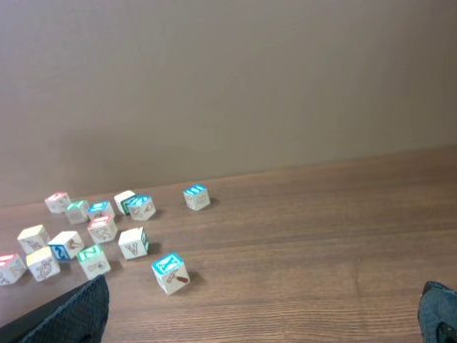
Prompt: Measure the width of the cube at (169, 267) from the image.
Response: It's about 3.1 cm across.

Prompt: What's the distance to the cube at (169, 267) from the camera position?
Response: Roughly 36.2 cm from the viewpoint.

